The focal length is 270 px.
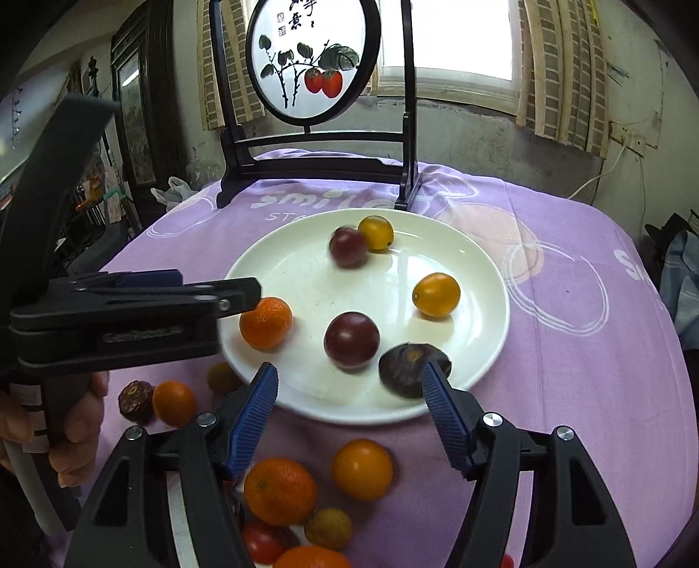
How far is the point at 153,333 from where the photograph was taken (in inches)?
2.93

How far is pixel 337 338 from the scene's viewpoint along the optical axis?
17.5cm

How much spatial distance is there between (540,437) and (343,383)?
140mm

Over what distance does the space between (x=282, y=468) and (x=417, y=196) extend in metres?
0.400

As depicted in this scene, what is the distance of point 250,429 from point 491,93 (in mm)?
1058

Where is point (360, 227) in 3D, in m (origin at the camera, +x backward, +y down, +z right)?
(-0.288, -0.076, 0.010)

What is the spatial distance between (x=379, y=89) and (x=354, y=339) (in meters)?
0.984

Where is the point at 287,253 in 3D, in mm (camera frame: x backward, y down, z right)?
(-294, -50, -71)

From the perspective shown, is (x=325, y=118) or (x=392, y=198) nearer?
(x=325, y=118)

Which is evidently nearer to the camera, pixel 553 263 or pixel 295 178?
pixel 553 263

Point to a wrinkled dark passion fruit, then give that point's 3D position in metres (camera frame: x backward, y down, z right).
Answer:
(413, 369), at (-0.161, 0.045, 0.039)

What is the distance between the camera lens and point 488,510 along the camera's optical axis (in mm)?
41

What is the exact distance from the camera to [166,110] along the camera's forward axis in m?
0.929

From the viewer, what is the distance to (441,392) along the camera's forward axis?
9.7cm

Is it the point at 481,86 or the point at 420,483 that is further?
the point at 481,86

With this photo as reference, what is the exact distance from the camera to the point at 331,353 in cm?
17.8

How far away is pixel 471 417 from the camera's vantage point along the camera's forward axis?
0.261ft

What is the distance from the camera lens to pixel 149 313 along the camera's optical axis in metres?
0.071
